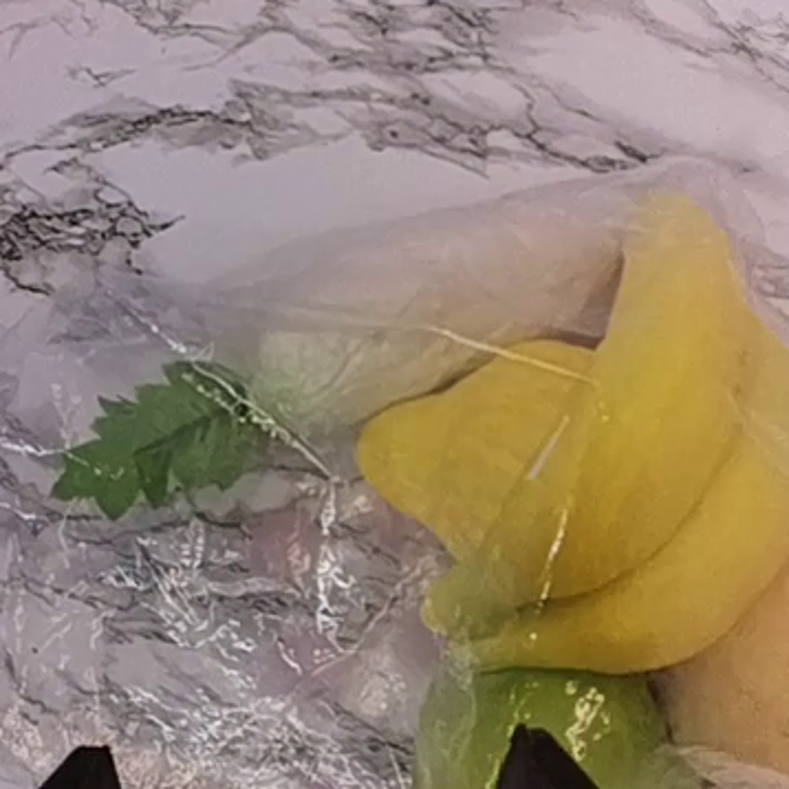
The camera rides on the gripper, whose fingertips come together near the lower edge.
Q1. Give the up/down error between the gripper's forward axis and the banana at (646, 433), measured in the wrist camera view. (Unit: centimetres) No need to be exact.
A1. up: 2 cm

Q2. My fingers vs the banana at (646, 433): how far apart, left to right? (Unit: centimetres) No need to be exact.
A2. right: 7 cm

